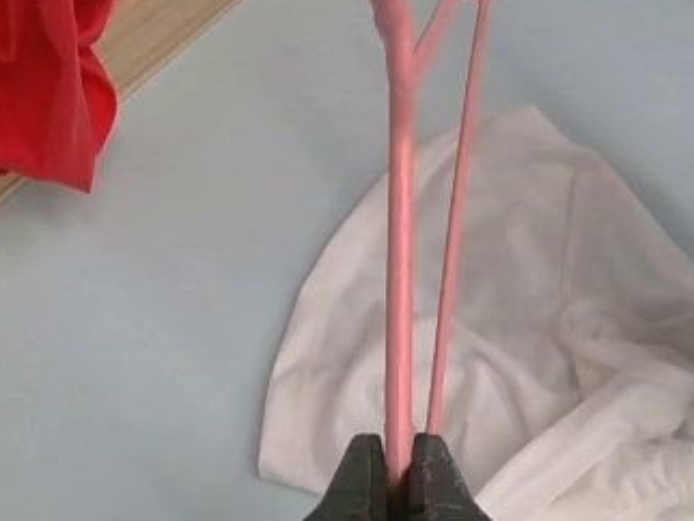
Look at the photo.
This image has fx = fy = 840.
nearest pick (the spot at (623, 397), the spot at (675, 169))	The spot at (623, 397).
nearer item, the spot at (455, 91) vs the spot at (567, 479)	The spot at (567, 479).
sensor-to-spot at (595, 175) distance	42 centimeters.
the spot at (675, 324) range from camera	40 centimeters.
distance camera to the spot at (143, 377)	38 centimeters.
